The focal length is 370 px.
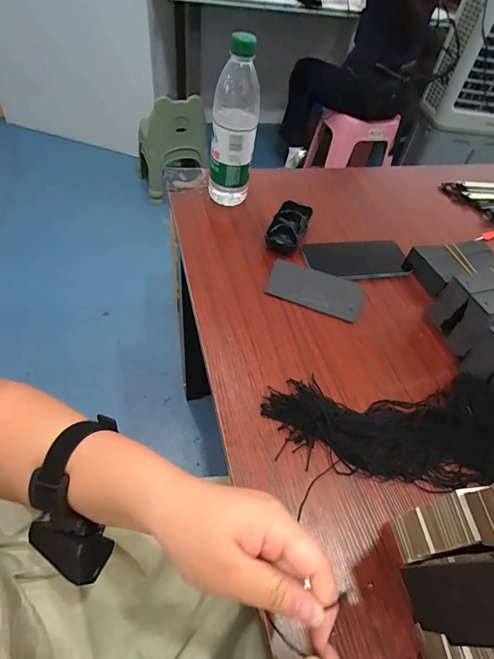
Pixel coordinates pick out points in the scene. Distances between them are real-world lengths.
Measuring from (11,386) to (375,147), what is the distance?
181.4cm

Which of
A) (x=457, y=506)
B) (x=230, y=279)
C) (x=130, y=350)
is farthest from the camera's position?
(x=130, y=350)

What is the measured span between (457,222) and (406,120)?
5.079ft

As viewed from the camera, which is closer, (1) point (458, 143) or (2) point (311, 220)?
(2) point (311, 220)

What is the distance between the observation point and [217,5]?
51.97 inches

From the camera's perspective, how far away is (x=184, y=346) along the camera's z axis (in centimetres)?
102.4

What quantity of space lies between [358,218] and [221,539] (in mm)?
582

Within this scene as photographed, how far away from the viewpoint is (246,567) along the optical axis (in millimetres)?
218

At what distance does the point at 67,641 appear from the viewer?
330mm

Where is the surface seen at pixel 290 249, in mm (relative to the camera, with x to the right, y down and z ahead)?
(65, -118, 543)

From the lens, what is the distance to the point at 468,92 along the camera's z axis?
1589 millimetres

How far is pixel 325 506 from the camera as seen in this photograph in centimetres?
34.2

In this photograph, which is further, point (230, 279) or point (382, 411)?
point (230, 279)

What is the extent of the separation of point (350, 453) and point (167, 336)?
1.021 metres

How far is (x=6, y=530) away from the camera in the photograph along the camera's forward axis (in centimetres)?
37.0

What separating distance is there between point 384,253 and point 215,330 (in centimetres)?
30.6

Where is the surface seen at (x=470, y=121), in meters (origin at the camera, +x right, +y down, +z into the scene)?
(1.048, -0.975, 1.690)

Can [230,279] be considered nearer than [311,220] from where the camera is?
Yes

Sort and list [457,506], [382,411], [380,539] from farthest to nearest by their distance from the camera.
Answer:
[382,411] → [380,539] → [457,506]

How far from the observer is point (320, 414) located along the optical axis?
14.82 inches

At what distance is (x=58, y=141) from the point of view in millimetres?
2122

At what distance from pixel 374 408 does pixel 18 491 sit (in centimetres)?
34.1

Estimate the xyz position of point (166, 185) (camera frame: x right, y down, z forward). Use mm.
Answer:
(-133, -237, 604)
